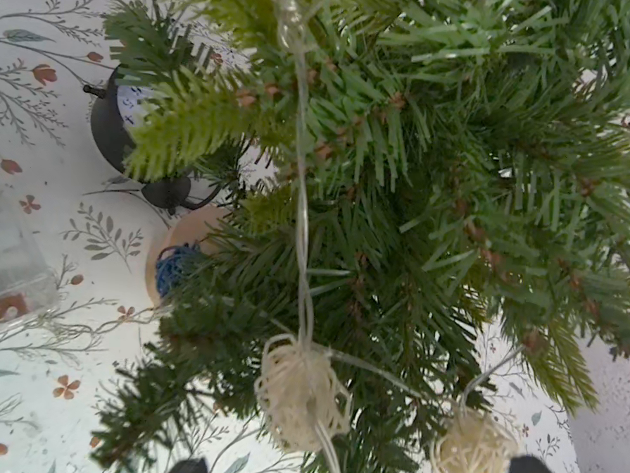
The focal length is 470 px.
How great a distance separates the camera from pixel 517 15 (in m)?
0.131

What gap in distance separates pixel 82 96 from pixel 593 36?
359mm

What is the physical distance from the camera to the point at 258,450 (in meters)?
0.376

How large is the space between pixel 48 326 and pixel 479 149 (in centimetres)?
29.0

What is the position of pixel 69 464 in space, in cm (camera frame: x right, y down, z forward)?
(-14.5, 12.8, 31.1)

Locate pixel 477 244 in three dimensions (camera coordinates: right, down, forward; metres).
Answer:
(0.046, 0.002, 0.129)

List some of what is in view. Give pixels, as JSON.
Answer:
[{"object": "string lights", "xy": [303, 390]}, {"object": "blue ball", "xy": [176, 271]}]

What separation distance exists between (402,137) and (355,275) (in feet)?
0.211

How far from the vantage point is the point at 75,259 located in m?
0.345

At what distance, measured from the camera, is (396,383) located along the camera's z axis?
0.176 m

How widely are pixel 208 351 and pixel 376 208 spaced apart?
0.241ft

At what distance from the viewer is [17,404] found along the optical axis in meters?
0.306

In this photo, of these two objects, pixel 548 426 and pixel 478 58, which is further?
pixel 548 426

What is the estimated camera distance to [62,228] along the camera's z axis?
0.346 m

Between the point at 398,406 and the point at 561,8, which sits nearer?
the point at 561,8

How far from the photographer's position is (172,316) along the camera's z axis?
0.161 metres

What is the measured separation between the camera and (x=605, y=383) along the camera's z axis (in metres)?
0.693

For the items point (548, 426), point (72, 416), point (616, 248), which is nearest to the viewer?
point (616, 248)
